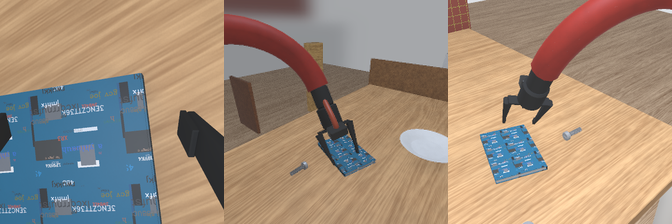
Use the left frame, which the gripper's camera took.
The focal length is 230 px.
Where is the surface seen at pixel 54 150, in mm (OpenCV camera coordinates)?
(-33, 22, 129)

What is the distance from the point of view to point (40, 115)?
5.19 inches

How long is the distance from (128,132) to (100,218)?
0.049 metres

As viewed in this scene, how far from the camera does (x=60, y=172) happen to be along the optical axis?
128 millimetres

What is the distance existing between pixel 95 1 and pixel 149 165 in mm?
101

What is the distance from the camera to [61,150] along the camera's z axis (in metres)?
0.128

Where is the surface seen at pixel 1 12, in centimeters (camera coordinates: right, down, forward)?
(-7.5, -6.7, 15.2)

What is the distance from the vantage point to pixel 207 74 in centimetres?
12.1

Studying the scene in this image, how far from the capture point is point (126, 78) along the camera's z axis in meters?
0.120

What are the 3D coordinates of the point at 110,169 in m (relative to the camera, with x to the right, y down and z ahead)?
(-0.001, 0.031, 0.122)

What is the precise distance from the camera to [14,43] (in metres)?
0.149

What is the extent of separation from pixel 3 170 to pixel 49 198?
3.4 cm

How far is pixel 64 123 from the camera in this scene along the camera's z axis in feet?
0.420

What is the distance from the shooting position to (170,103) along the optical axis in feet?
0.412

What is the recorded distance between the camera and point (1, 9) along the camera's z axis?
0.152m
